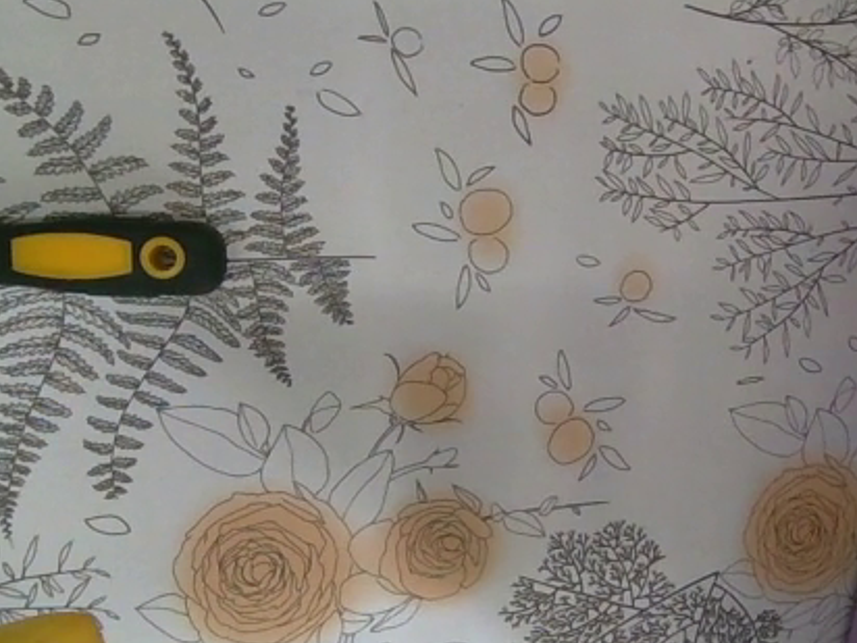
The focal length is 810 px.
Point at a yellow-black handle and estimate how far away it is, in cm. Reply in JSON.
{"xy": [119, 256], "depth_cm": 15.8}
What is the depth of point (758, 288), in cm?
21.4
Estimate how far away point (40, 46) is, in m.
0.163
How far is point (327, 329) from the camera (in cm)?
18.6
